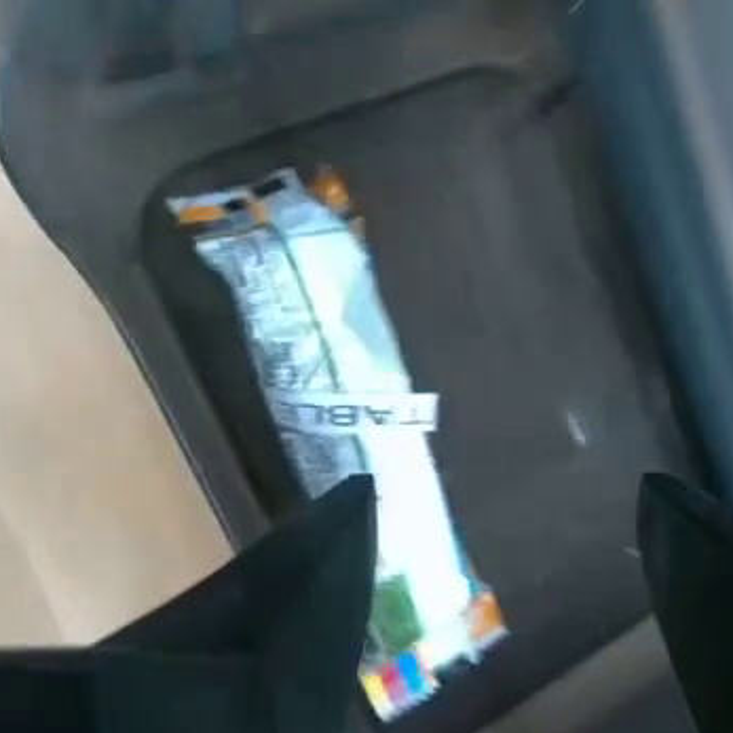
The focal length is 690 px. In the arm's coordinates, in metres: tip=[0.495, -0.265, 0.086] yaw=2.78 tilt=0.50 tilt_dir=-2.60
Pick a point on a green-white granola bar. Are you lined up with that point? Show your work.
Green-white granola bar: pixel (406, 503)
Spot straight below the gripper: (417, 468)
Offset right in the image: about -0.002 m
Offset up in the image: about -0.008 m
Image right, in the arm's axes = (cos(yaw), sin(yaw)) = (cos(2.78), sin(2.78)) = (-0.935, 0.354)
Image up, in the arm's axes = (-sin(yaw), cos(yaw)) = (-0.354, -0.935)
Move = offset right * image right + offset up * image up = -0.002 * (-0.935, 0.354) + (-0.008) * (-0.354, -0.935) = (0.005, 0.007) m
Goal = tip + move = (0.495, -0.265) + (0.005, 0.007) = (0.500, -0.258) m
Length of the move = sqrt(0.005^2 + 0.007^2) = 0.009 m
Lined up (within 0.02 m)? 0.009 < 0.02, so yes
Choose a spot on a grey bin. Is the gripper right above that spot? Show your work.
Grey bin: pixel (605, 317)
Spot straight below the gripper: (417, 468)
Offset right in the image: about 0.069 m
Offset up in the image: about 0.041 m
Image right, in the arm's axes = (cos(yaw), sin(yaw)) = (cos(2.78), sin(2.78)) = (-0.935, 0.354)
Image up, in the arm's axes = (-sin(yaw), cos(yaw)) = (-0.354, -0.935)
Move = offset right * image right + offset up * image up = 0.069 * (-0.935, 0.354) + 0.041 * (-0.354, -0.935) = (-0.079, -0.014) m
Goal = tip + move = (0.495, -0.265) + (-0.079, -0.014) = (0.416, -0.279) m
Length of the move = sqrt((-0.079)^2 + (-0.014)^2) = 0.080 m
Lined up (within 0.02 m)? 0.080 >= 0.02, so no
